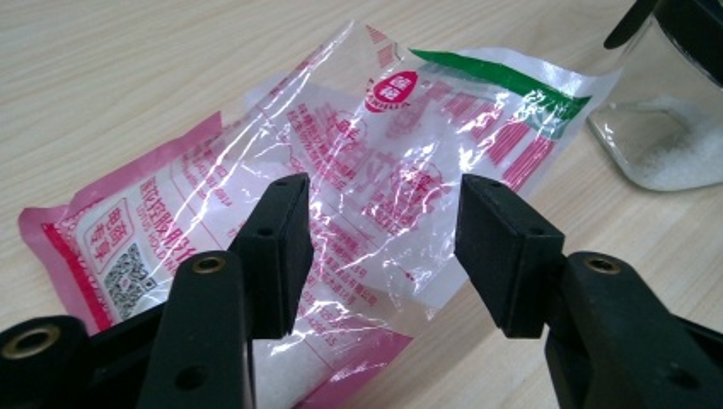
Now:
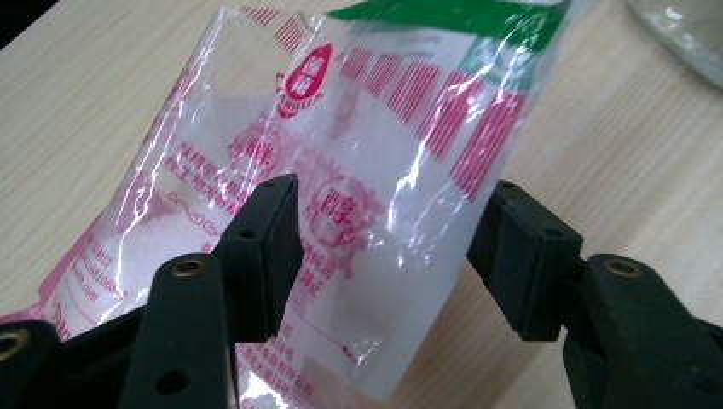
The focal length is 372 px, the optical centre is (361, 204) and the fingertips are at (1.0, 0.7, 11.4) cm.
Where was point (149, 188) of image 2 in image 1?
[270, 125]
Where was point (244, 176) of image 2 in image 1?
[333, 144]
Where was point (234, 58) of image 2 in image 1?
[348, 57]
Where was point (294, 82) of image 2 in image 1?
[382, 89]
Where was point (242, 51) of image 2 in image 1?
[355, 55]
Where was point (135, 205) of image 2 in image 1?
[256, 135]
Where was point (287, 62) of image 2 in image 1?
[377, 73]
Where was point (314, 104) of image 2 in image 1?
[401, 109]
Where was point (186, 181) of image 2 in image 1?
[297, 132]
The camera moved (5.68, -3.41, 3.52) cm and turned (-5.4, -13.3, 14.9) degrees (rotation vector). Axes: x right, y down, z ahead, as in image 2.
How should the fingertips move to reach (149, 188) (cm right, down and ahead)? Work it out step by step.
In image 1: (270, 125)
Lens distortion: small
Corrected for the turn = (270, 125) rotated by (5.4, 13.3, -14.9) degrees = (335, 106)
Parallax in x = 335 - 149 = 186 px
Pixels from centre = 335 - 361 = -26 px
Depth = (focal length × move right - pixels from centre × move ahead) / parallax = (372 × 5.68 - (-26) × 3.52) / 186 = (2112.96 - (-91.52)) / 186 = 2204.48 / 186 = 11.9 cm
Right of the camera = (x - centre x) × depth / focal length = (149 - 361) × 11.9 / 372 = -6.8 cm
Down from the camera = (y - centre y) × depth / focal length = (188 - 204) × 11.9 / 372 = -0.5 cm
Offset = (right, down, depth) - fingertips = (-6.8, -0.5, 11.9) - (1.0, 0.7, 11.4) = (-7.8, -1.2, 0.5) cm
Would closing now pinch that exact spot? no
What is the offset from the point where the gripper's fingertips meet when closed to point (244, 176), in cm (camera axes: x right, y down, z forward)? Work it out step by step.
In image 1: (333, 144)
Lens distortion: small
Corrected for the turn = (333, 144) rotated by (5.4, 13.3, -14.9) degrees = (400, 105)
Parallax in x = 400 - 244 = 156 px
Pixels from centre = 400 - 361 = 39 px
Depth = (focal length × move right - pixels from centre × move ahead) / parallax = (372 × 5.68 - 39 × 3.52) / 156 = (2112.96 - 137.28) / 156 = 1975.68 / 156 = 12.7 cm
Right of the camera = (x - centre x) × depth / focal length = (244 - 361) × 12.7 / 372 = -4.0 cm
Down from the camera = (y - centre y) × depth / focal length = (176 - 204) × 12.7 / 372 = -1.0 cm
Offset = (right, down, depth) - fingertips = (-4.0, -1.0, 12.7) - (1.0, 0.7, 11.4) = (-5.0, -1.7, 1.3) cm
Would closing now pinch that exact spot? no
